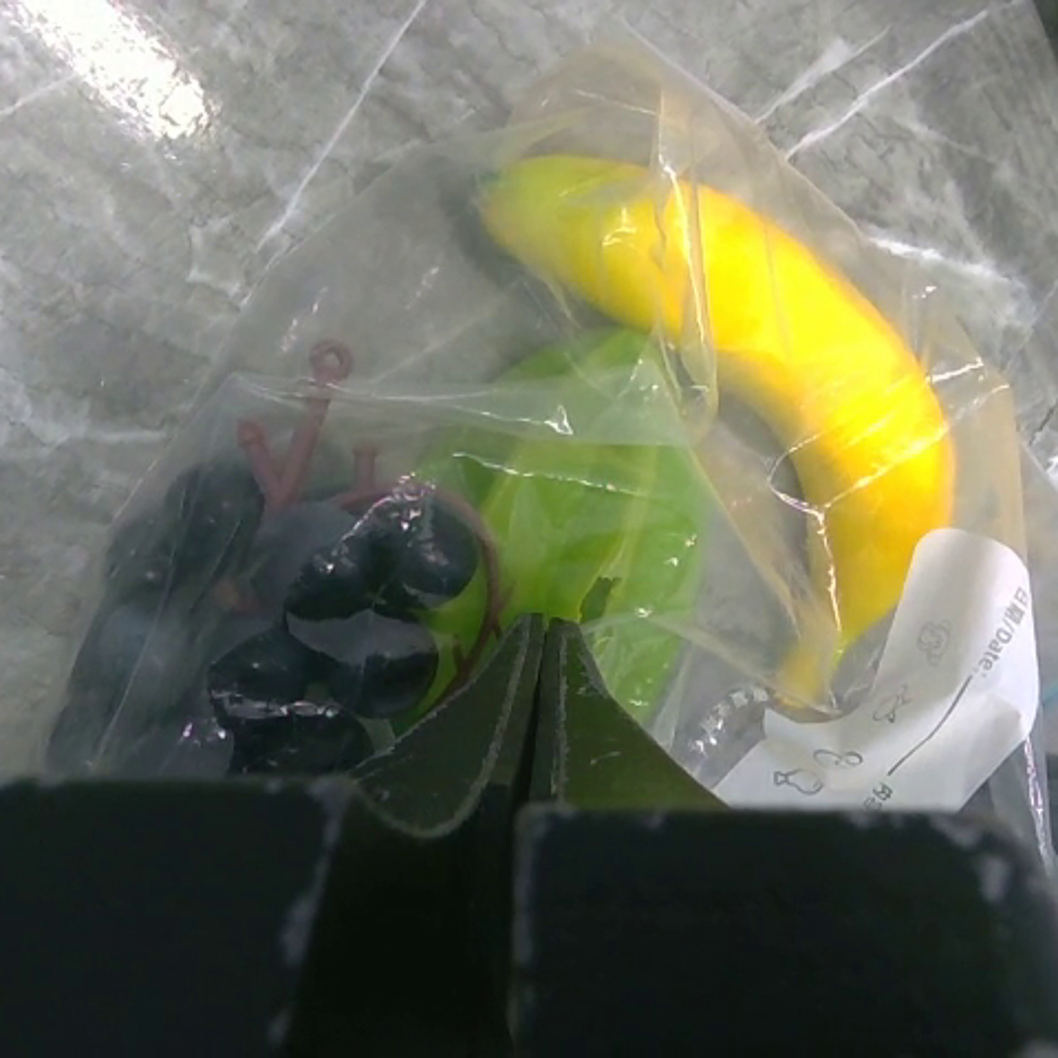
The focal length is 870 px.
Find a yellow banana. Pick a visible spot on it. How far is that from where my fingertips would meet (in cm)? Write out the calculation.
Where the fingertips would meet: at (548, 637), depth ≈ 14.9 cm
Yellow banana: at (682, 263), depth ≈ 16.6 cm
Ahead = object depth − fingertip depth = 16.6 − 14.9 = 1.7 cm
Right of the fingertips ≈ 2.5 cm
Down from the fingertips ≈ -7.0 cm
Distance = √(ahead² + right² + down²) = √(1.7² + 2.5² + (-7.0)²) = 7.6 cm
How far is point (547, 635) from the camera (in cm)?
13.4
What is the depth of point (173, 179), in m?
0.14
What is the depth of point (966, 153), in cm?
23.0
